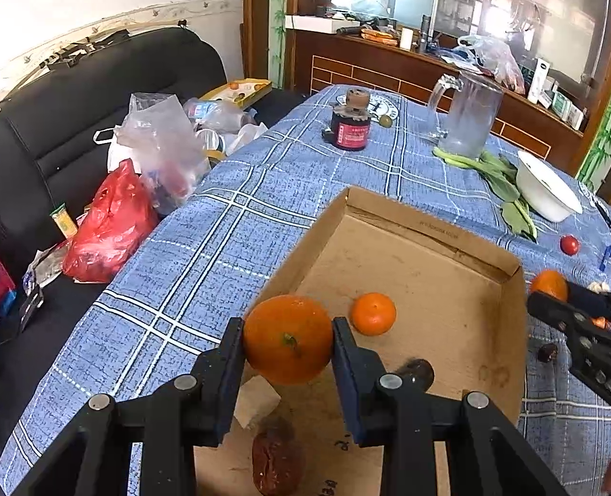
Q1. depth from camera for point (351, 458)
Report lengths in cm.
A1. 15.6 centimetres.

Q2. depth from camera for the patterned border strip near (122, 20)
Report lengths in cm.
A2. 73.9 centimetres.

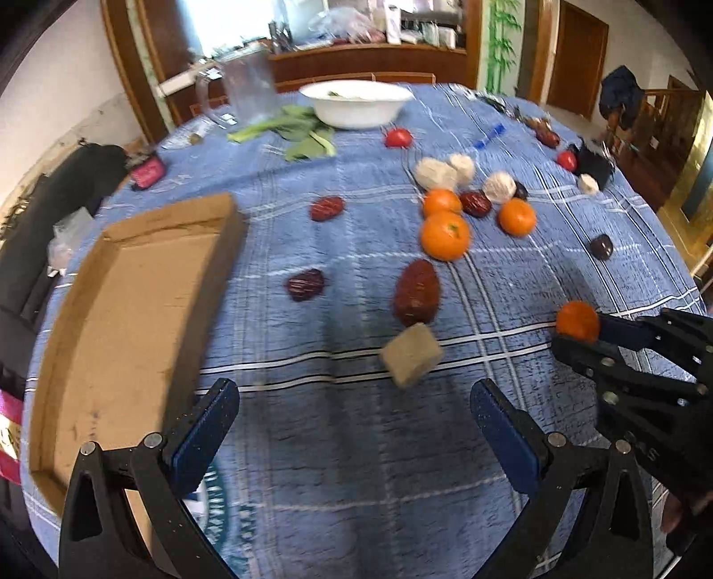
Q3. depth from camera for the tan cube near (411, 353)
Report lengths in cm.
A3. 12.8 centimetres.

Q4. depth from camera for the bench near (312, 468)
Report lengths in cm.
A4. 12.3 centimetres.

